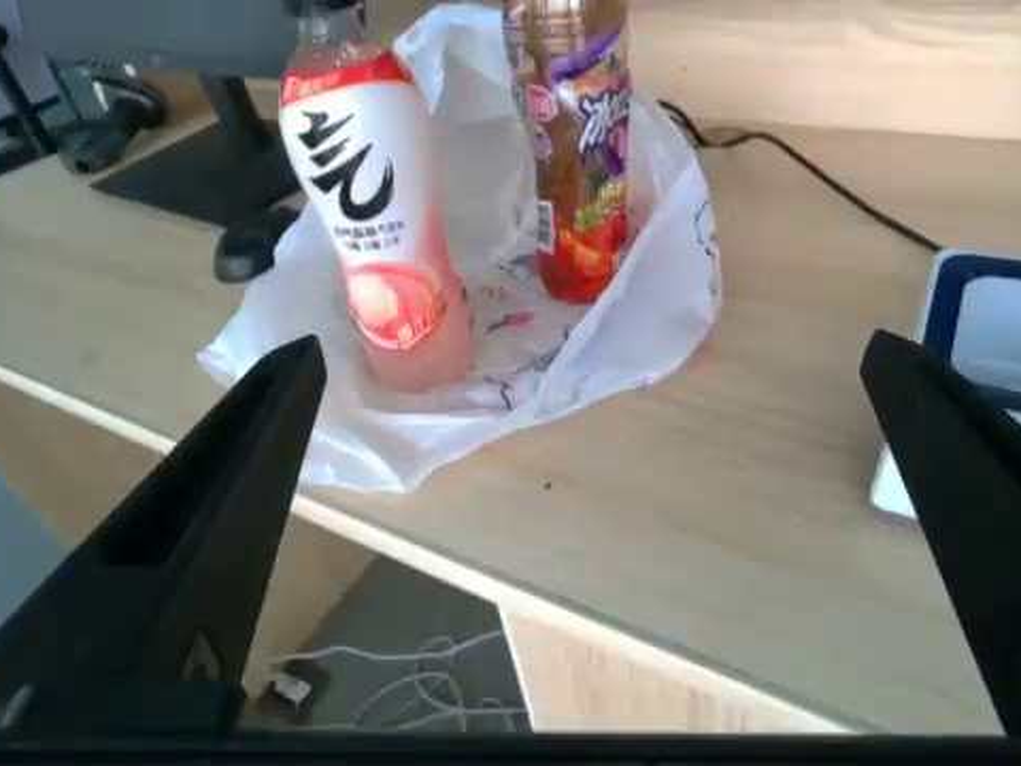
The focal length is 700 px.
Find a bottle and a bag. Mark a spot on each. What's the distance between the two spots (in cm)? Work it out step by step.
Bottle: pixel (354, 118), depth ~ 28.2 cm
Bag: pixel (562, 354), depth ~ 35.1 cm
Difference across the image ~ 12.6 cm
Depth difference = 35.1 - 28.2 = 6.9 cm
Total distance = sqrt(difference across the image**2 + depth difference**2) = sqrt(12.6**2 + 6.9**2) = 14.4 cm
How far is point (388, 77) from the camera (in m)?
0.286
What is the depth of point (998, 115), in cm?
53.5
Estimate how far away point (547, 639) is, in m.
0.317
